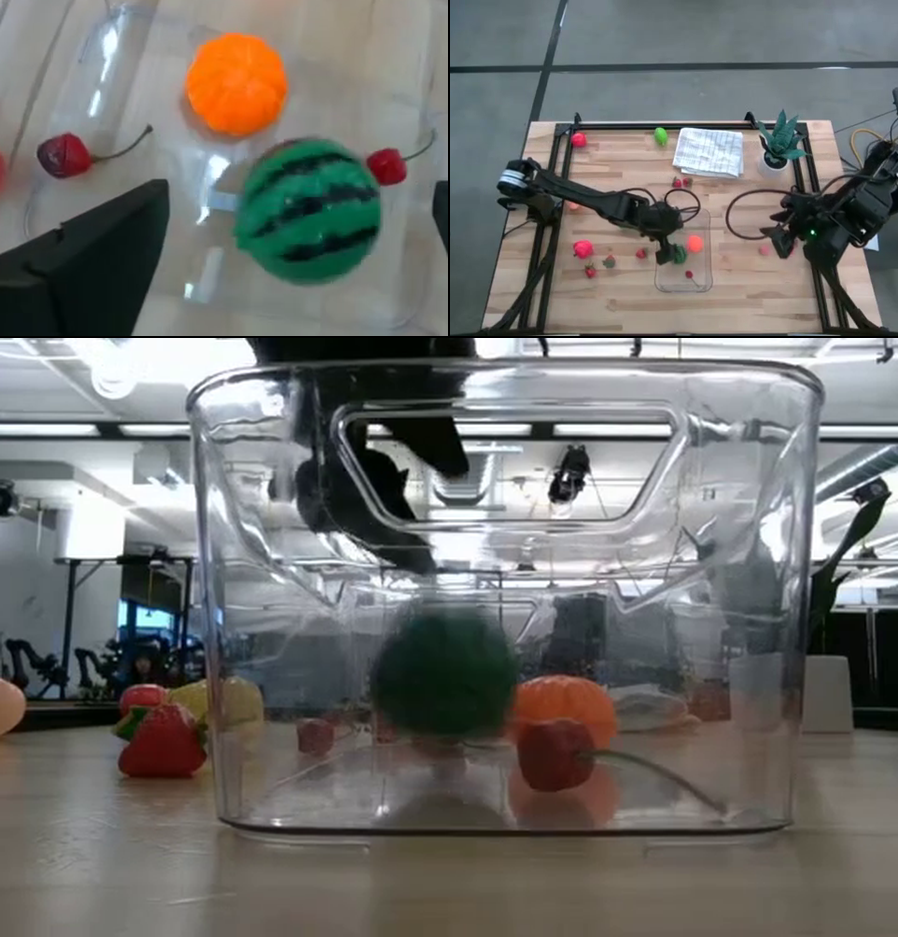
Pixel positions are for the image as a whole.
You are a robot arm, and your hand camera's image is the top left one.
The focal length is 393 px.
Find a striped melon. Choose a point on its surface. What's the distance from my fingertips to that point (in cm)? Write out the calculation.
Where the fingertips would meet: pixel (303, 200), depth ≈ 11.0 cm
Striped melon: pixel (309, 207), depth ≈ 16.3 cm
Ahead = object depth - fingertip depth = 16.3 - 11.0 = 5.3 cm
Right of the fingertips ≈ 0.7 cm
Down from the fingertips ≈ 1.2 cm
Total distance = sqrt(ahead^2 + right^2 + down^2) = sqrt(5.3^2 + 0.7^2 + 1.2^2) = 5.5 cm
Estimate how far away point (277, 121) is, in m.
0.25
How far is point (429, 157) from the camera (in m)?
0.28
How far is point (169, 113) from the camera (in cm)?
23.3
